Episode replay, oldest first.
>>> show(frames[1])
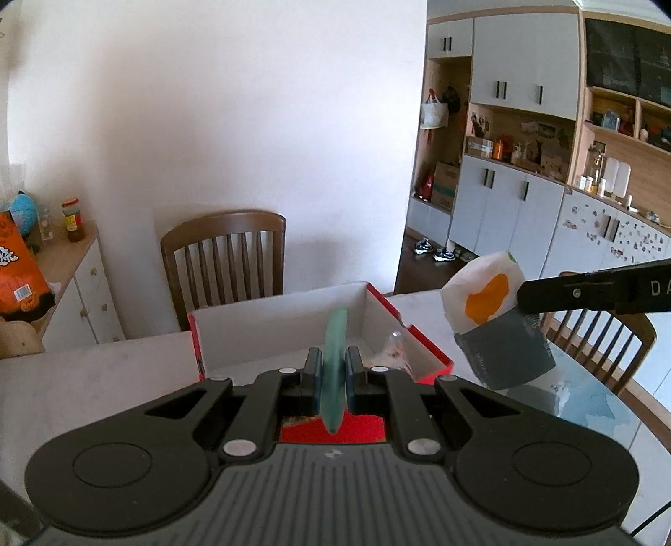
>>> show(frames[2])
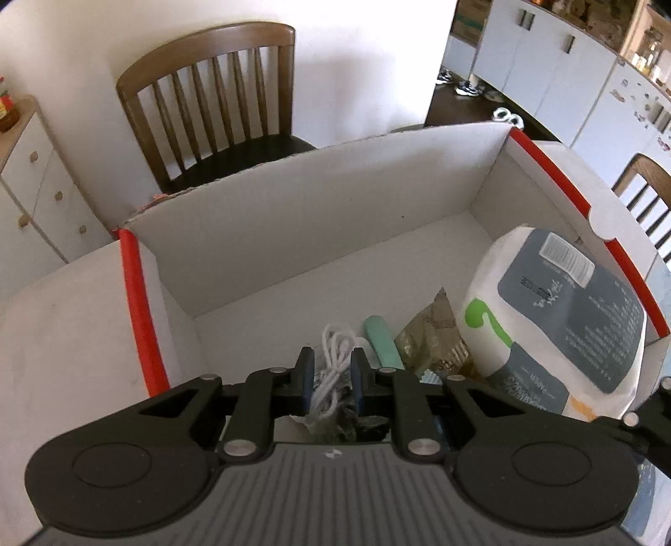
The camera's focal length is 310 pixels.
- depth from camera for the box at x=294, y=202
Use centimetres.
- The distance between the camera and the box at x=294, y=202 comes out to 17 cm.
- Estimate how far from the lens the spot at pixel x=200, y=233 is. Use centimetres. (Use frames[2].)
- The spot at pixel x=200, y=233 is at a depth of 15 cm.
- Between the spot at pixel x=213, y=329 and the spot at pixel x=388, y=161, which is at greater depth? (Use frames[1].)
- Of the spot at pixel x=213, y=329 and the spot at pixel x=388, y=161, the more distant from the viewpoint is the spot at pixel x=388, y=161.
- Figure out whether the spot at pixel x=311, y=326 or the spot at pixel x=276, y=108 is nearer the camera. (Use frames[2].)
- Comparing the spot at pixel x=276, y=108 with the spot at pixel x=311, y=326, the nearer to the camera is the spot at pixel x=311, y=326.
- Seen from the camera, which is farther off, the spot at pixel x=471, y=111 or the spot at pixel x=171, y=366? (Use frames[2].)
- Of the spot at pixel x=471, y=111 and the spot at pixel x=171, y=366, the one farther from the camera is the spot at pixel x=471, y=111.
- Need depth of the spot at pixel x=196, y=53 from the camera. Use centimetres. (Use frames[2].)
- From the lens, the spot at pixel x=196, y=53 is about 53 cm away.
